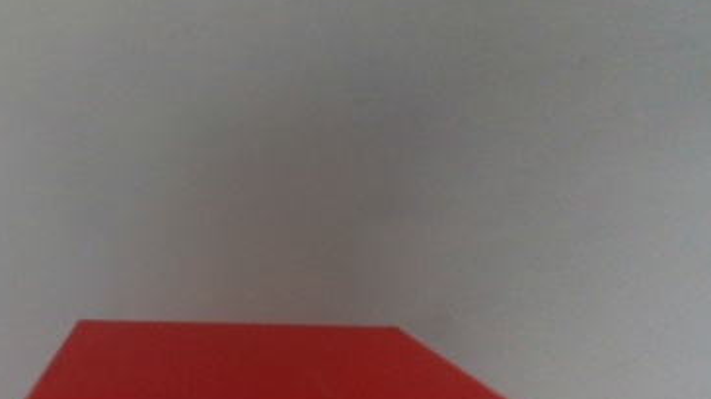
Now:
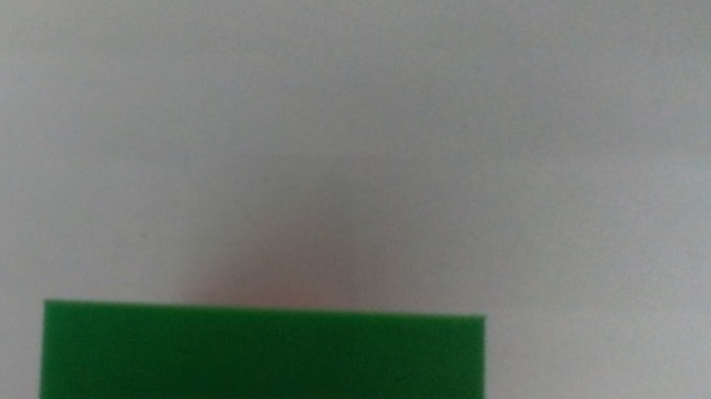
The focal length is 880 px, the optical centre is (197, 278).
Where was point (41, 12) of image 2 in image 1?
out of view
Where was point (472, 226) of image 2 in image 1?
out of view
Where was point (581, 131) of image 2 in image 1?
[31, 147]
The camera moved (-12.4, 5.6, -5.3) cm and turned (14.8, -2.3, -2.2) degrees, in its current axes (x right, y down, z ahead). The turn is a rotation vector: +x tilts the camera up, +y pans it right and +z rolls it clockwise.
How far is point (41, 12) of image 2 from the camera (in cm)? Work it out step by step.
In image 1: out of view, so can't triangulate
Depth by eye ≈ 23.1 cm
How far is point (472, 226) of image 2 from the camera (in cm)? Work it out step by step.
In image 1: out of view, so can't triangulate
Depth by eye ≈ 22.5 cm
